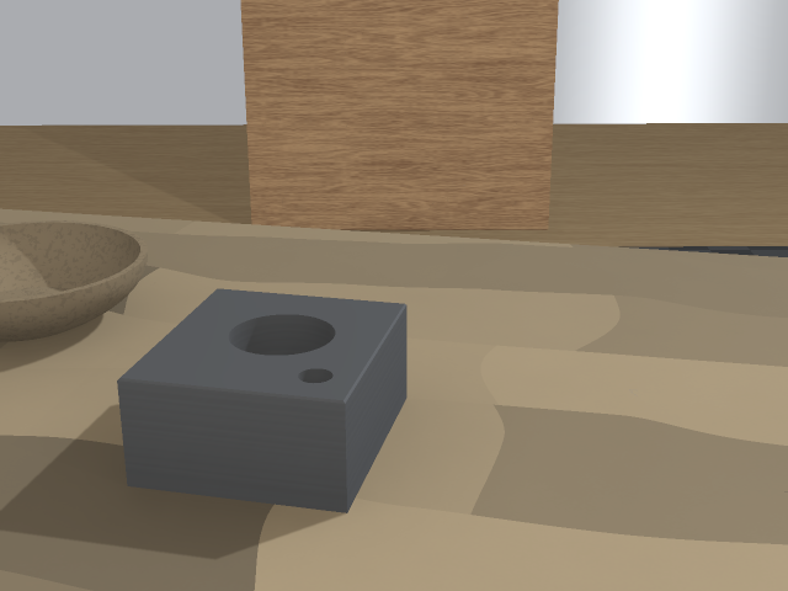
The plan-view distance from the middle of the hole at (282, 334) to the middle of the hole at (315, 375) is 3 cm.
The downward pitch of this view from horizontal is 21°.
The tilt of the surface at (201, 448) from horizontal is 90°.
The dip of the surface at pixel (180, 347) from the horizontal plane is 0°.
